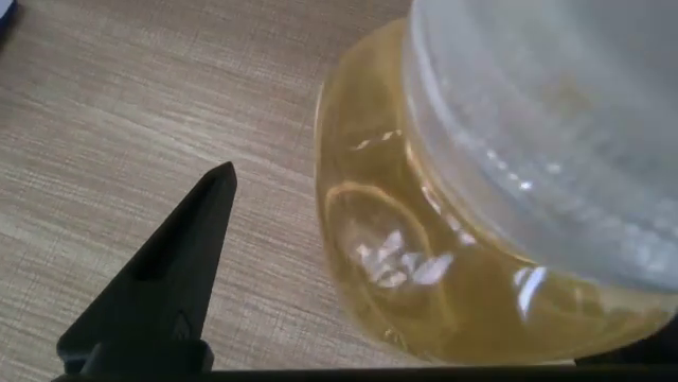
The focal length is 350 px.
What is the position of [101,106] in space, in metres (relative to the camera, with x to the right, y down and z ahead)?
(-0.144, -0.051, 0.209)

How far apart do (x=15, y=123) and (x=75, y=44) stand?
0.201 feet

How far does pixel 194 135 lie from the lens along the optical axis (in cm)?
20.5

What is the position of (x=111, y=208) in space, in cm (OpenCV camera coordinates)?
(-12.7, 1.0, 19.3)

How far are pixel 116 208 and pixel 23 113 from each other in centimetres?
8.7

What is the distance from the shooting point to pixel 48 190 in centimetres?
19.4

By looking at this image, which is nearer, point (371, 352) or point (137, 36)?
point (371, 352)

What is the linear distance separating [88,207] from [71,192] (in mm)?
14

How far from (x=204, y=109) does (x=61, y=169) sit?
0.087 m

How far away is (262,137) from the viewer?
0.677ft

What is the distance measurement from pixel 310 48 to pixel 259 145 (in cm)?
7.4

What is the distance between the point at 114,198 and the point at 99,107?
0.197ft

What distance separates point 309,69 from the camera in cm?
21.9

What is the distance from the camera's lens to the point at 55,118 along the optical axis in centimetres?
20.6

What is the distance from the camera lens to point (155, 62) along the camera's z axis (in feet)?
0.714

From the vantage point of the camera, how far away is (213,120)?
20.8 centimetres

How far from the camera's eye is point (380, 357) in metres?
0.179

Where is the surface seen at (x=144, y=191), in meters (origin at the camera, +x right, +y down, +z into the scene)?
(-0.110, 0.001, 0.196)

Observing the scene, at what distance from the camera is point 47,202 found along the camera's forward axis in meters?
0.193
